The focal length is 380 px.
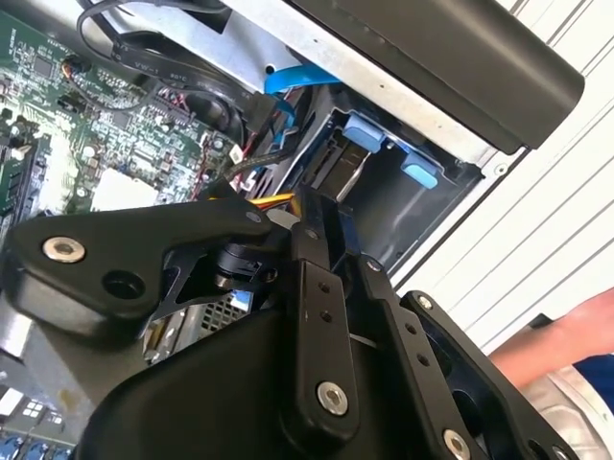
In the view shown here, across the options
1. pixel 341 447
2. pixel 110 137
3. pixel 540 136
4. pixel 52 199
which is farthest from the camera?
pixel 52 199

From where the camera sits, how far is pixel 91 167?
31.1 centimetres

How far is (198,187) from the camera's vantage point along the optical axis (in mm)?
320

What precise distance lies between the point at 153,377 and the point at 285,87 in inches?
4.78

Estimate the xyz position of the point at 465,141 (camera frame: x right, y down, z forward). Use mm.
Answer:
(62, -34, 146)

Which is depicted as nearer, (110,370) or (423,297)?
(110,370)

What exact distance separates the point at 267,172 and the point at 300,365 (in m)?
0.186

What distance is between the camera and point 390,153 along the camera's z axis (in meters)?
0.252

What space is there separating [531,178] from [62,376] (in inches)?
14.76

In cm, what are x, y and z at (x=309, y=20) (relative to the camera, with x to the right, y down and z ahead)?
(0.1, -6.8, 12.4)

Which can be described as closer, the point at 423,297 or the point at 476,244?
the point at 423,297

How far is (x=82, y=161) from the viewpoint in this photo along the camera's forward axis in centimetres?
31.0

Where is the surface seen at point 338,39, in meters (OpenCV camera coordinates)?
(0.011, -0.064, 0.127)

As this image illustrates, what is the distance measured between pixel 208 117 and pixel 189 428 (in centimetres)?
27.2

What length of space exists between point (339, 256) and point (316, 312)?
4.9 cm

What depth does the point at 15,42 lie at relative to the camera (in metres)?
0.266

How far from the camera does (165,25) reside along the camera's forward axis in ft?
0.616

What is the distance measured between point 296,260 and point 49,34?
287 millimetres

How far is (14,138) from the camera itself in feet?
0.959

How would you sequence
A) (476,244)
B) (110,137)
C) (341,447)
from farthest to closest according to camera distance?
(476,244), (110,137), (341,447)

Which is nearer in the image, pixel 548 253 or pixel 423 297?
pixel 423 297

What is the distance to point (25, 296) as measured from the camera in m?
0.063

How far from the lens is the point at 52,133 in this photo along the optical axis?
297mm
